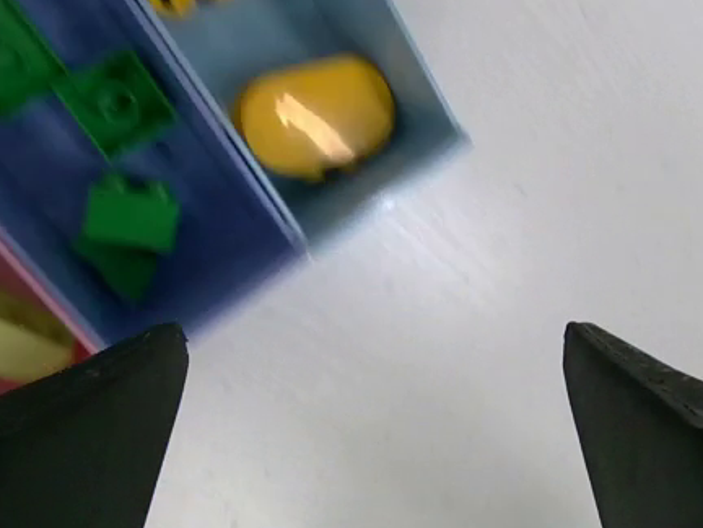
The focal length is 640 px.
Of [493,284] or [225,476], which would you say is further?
[493,284]

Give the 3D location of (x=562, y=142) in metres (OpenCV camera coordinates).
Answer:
(0.114, -0.066, 0.339)

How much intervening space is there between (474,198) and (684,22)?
0.165 m

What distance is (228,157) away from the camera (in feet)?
0.741

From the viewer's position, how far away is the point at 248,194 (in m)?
0.248

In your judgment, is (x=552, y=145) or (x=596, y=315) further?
(x=596, y=315)

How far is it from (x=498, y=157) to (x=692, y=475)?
26.1 cm

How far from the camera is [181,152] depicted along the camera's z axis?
27.5 cm

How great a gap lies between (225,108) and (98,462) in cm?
19.3

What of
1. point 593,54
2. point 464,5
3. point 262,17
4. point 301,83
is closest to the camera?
point 301,83

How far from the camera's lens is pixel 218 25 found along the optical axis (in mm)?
270

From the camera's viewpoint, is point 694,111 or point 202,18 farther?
point 694,111

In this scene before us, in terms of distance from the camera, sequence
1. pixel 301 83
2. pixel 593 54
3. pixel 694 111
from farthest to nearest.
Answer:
pixel 694 111 > pixel 593 54 > pixel 301 83

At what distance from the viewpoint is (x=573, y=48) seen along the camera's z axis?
33.0cm

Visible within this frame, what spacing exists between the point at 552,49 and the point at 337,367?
0.198 m

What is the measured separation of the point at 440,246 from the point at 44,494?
252 mm

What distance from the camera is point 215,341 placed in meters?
0.299

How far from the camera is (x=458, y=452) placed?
35.5 centimetres

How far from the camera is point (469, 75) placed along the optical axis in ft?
1.031

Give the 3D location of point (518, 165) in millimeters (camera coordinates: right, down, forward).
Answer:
(88, -52, 332)

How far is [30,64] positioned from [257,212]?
0.324 ft

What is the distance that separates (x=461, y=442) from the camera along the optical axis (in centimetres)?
35.4

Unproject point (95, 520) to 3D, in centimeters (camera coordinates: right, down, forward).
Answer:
(-4.4, 4.4, 11.0)
